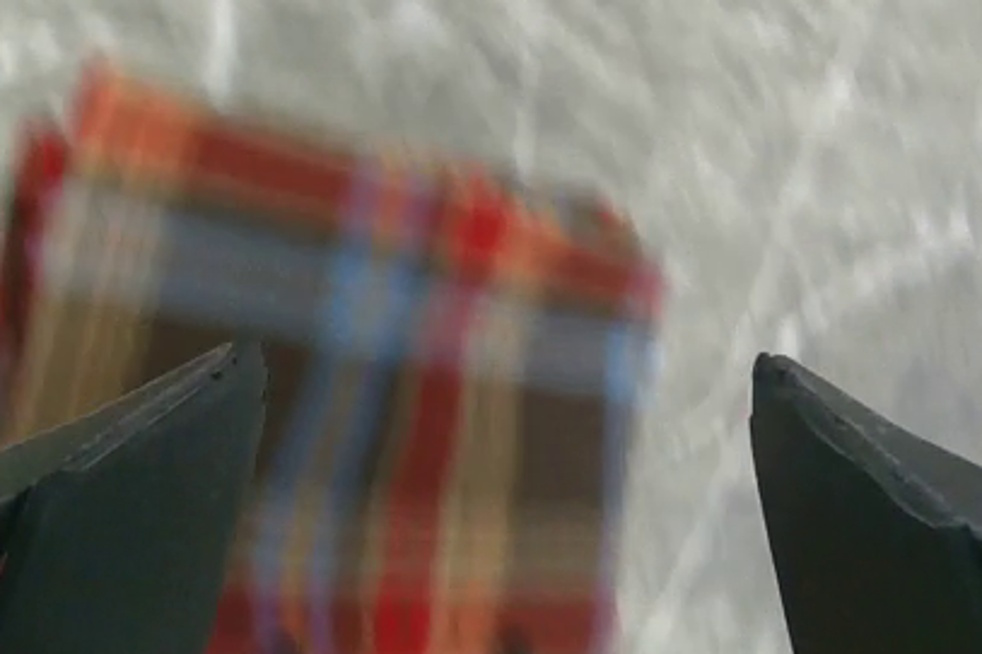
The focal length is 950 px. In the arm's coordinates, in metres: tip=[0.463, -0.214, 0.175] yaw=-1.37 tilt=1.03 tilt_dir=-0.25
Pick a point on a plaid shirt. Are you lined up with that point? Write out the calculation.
Plaid shirt: pixel (452, 324)
Where the gripper would land if lowered straight down: (254, 323)
Offset right in the picture ≈ 0.061 m
Offset up in the picture ≈ -0.002 m
Picture right, in the arm's axes = (cos(yaw), sin(yaw)) = (cos(-1.37), sin(-1.37)) = (0.199, -0.980)
Picture up, in the arm's axes = (-sin(yaw), cos(yaw)) = (0.980, 0.199)
Move = offset right × picture right + offset up × picture up = 0.061 × (0.199, -0.980) + (-0.002) × (0.980, 0.199) = (0.010, -0.060) m
New position = tip + move = (0.463, -0.214) + (0.010, -0.060) = (0.473, -0.274) m
Length of the move = √(0.010² + (-0.060)²) = 0.061 m
Lined up (within 0.02 m)? 0.061 ≥ 0.02, so no
